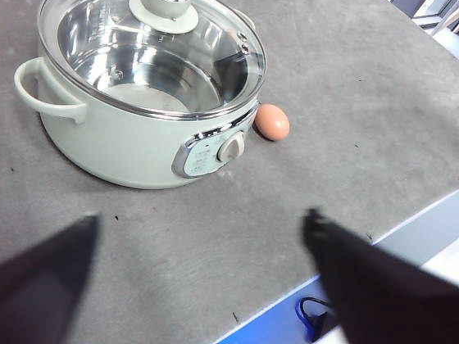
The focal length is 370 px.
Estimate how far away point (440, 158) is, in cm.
62.7
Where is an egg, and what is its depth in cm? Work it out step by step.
Pixel: (272, 122)
Endpoints: (261, 133), (282, 111)
Size in the image = √((282 - 261)² + (133 - 111)²) = 30 px
Actual size ≈ 4.3 cm
Depth = focal length × actual size / size in the image = 370 × 4.3 / 30 = 53.0 cm
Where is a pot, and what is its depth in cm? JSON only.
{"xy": [148, 70], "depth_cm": 51.2}
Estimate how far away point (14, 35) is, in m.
0.534
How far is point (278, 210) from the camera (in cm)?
47.0
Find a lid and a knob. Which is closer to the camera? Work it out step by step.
Lid: at (141, 40), depth ≈ 47.6 cm
Knob: at (232, 149), depth ≈ 39.3 cm
Depths: 39.3 < 47.6
Closer: knob
